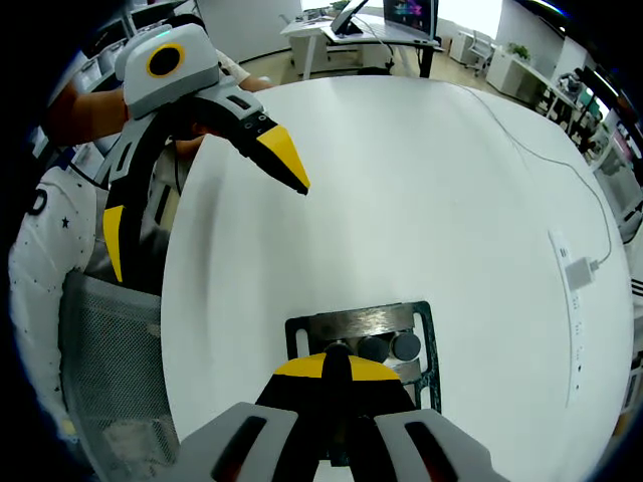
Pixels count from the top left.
(1) What's the distance to the stopper seen at (406, 344) from the camera position?
Solution: It's roughly 12.3 centimeters from the lens.
(2) From where the camera stands, is the point at (233, 359) or the point at (455, 146) closer?
Solution: The point at (233, 359), I think.
(3) Compare the depth of the point at (220, 340) and the point at (278, 216); which is closer to the camera?
Solution: The point at (220, 340), it seems.
